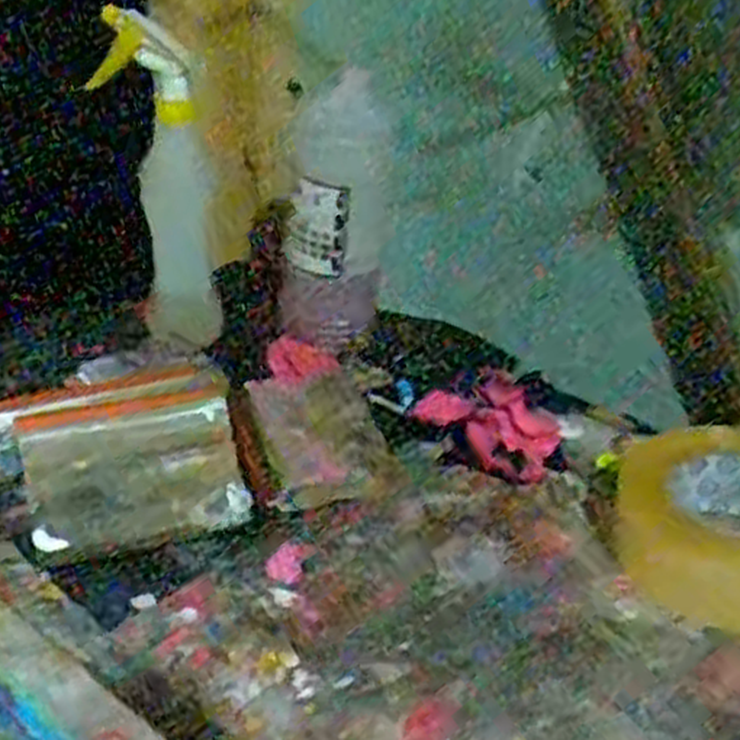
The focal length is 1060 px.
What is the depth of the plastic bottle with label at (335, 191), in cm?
82.7
